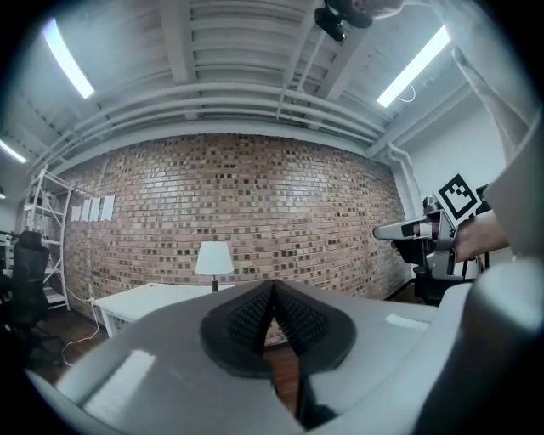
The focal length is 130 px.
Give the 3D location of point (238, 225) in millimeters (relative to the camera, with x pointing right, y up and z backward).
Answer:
(-306, -81, -1141)

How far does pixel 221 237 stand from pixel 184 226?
358 millimetres

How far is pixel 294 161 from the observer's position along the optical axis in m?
1.454

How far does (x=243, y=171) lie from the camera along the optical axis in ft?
4.189

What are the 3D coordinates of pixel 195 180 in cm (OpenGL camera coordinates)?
(-75.9, 36.1, -114.5)

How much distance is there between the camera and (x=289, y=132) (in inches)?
60.86

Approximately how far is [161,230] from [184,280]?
0.509m

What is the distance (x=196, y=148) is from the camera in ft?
4.012

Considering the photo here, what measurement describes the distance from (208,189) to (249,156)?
1.880 ft

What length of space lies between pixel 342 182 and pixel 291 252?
3.851ft

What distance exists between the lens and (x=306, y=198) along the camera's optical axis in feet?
4.480

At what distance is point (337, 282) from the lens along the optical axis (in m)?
1.221

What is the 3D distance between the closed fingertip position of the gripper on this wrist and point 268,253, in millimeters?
1072

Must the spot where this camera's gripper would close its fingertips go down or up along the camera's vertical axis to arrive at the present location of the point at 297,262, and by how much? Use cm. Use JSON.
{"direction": "down", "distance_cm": 38.5}

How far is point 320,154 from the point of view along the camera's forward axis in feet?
5.205

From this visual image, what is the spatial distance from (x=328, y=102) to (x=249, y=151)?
113.3cm

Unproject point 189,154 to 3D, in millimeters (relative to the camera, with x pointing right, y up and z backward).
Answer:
(-914, 691, -1188)

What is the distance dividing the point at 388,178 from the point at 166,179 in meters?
3.506

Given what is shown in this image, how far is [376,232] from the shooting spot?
20.6 cm

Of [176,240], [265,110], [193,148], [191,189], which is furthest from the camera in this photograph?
[265,110]

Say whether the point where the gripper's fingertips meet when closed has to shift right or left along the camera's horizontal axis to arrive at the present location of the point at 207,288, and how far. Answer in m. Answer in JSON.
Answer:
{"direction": "left", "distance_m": 0.541}

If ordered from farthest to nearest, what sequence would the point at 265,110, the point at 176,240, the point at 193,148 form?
the point at 265,110 → the point at 193,148 → the point at 176,240

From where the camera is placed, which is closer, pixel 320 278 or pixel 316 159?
pixel 320 278

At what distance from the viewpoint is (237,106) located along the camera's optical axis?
1.322m

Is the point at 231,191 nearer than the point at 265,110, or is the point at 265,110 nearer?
the point at 231,191

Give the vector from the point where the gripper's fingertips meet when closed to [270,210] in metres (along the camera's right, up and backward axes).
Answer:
(-0.022, 0.116, -1.133)

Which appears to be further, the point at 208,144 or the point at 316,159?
the point at 316,159
